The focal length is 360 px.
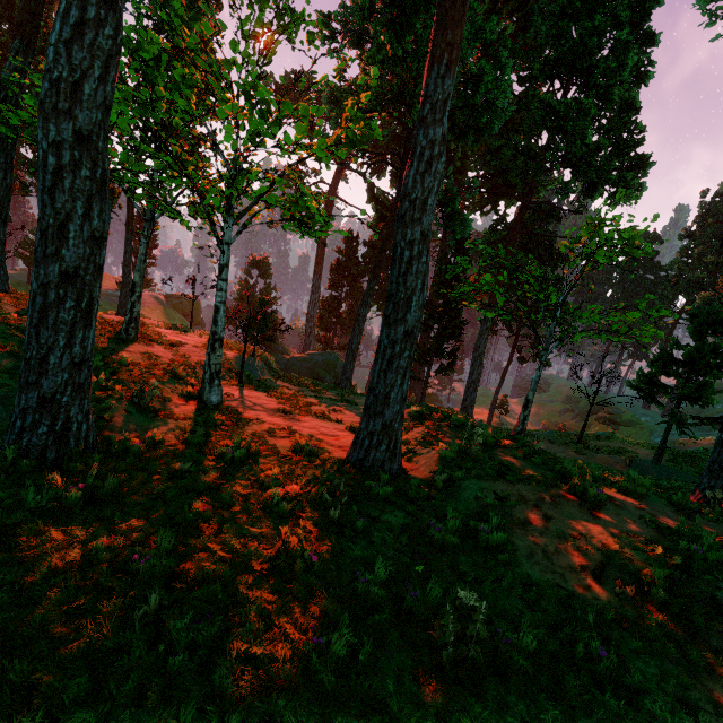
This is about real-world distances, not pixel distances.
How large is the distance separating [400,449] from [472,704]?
5091 millimetres

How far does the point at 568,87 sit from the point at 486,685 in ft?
112

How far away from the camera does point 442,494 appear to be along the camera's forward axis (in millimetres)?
7934

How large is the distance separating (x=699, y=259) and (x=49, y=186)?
2890 inches

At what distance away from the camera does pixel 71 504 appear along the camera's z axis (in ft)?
17.5

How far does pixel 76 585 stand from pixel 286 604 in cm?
237

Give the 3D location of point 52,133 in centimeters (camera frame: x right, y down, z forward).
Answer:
(-464, -342, 543)

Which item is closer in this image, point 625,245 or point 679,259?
point 625,245

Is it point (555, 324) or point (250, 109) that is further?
point (555, 324)

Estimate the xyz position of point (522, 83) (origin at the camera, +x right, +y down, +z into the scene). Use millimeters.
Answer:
(11188, -19354, 25125)

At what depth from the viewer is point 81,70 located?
5.44 metres

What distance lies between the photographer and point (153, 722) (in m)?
3.00

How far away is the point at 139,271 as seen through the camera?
15086 mm

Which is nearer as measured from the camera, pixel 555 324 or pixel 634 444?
pixel 555 324

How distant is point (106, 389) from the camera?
9695 mm

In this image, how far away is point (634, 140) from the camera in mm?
23500

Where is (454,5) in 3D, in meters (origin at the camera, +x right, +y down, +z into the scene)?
(1.97, -7.54, 7.64)

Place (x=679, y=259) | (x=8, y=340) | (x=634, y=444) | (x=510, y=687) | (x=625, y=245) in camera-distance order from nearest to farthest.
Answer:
(x=510, y=687) < (x=625, y=245) < (x=8, y=340) < (x=634, y=444) < (x=679, y=259)

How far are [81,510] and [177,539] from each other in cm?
187

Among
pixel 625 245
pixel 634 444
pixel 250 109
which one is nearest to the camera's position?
pixel 250 109

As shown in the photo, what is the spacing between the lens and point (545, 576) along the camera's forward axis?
5.75m

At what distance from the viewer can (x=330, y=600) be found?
4.53 m

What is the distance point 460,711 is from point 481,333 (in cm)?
2651
